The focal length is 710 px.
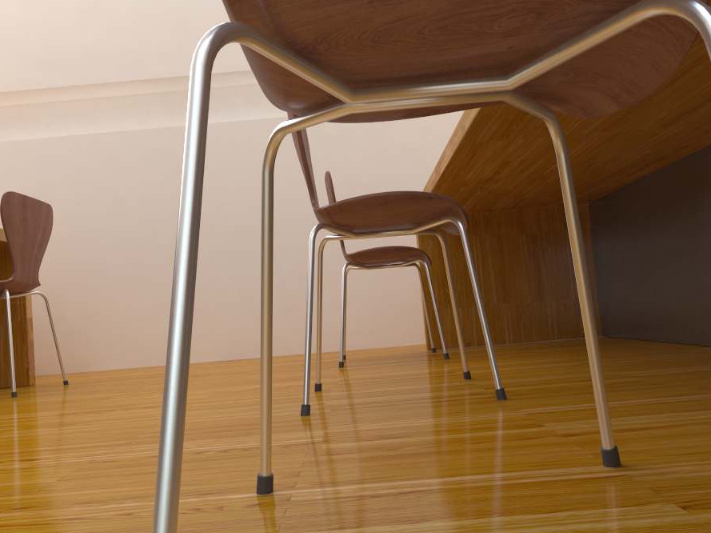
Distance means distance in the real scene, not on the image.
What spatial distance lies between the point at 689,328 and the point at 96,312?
2699mm

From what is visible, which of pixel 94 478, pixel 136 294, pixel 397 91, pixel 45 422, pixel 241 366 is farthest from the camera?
pixel 136 294

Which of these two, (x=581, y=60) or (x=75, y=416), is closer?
(x=581, y=60)

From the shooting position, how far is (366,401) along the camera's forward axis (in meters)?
1.43

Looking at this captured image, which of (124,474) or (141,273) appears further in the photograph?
(141,273)

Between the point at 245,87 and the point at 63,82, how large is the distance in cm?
94

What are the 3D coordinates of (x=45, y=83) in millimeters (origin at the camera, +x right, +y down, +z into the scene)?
(-1599, -944, 3631)

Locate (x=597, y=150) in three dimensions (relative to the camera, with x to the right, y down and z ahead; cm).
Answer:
(64, -31, 190)

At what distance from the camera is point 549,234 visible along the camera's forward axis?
118 inches

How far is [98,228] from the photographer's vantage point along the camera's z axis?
3.58 metres

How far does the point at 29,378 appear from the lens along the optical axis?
2.77m

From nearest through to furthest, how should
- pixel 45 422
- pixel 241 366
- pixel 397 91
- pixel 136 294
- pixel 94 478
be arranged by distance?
pixel 397 91 → pixel 94 478 → pixel 45 422 → pixel 241 366 → pixel 136 294

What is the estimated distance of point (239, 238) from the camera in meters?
3.57

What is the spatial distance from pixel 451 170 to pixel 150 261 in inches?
80.8

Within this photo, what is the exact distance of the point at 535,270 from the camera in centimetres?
297

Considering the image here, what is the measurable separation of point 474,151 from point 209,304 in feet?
6.88

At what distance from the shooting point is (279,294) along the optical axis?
3555 mm

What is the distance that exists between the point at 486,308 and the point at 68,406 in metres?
1.73

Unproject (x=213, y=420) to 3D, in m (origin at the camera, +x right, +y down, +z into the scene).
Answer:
(-0.27, 0.29, 1.33)

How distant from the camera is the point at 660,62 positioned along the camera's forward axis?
513 mm

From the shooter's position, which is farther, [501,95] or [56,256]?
[56,256]

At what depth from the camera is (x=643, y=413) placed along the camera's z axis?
1.04m

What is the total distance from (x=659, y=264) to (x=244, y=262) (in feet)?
6.49
